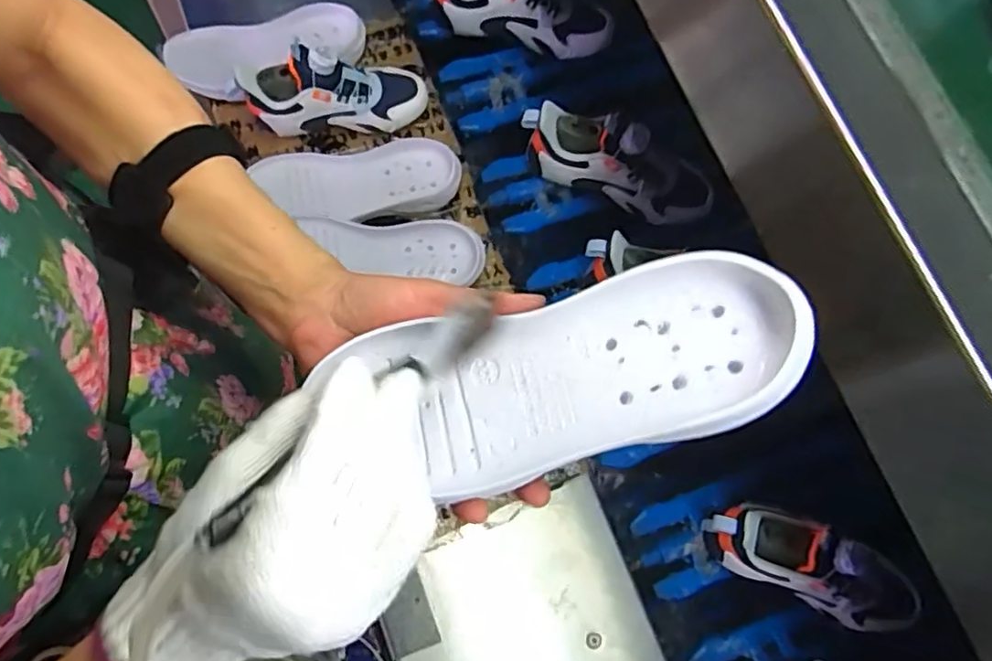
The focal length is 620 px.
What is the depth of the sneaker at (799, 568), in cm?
59.2
